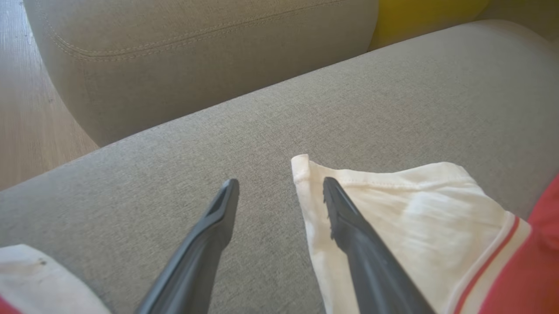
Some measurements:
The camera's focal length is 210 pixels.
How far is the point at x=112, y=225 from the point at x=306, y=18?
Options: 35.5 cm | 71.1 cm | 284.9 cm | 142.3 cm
35.5 cm
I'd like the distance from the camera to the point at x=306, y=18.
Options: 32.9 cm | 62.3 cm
32.9 cm
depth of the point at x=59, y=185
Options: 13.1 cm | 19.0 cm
13.1 cm
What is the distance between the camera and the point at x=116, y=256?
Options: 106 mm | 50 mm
106 mm
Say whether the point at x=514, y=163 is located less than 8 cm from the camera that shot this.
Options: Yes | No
No
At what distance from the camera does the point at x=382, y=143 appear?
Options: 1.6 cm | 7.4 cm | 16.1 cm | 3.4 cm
16.1 cm
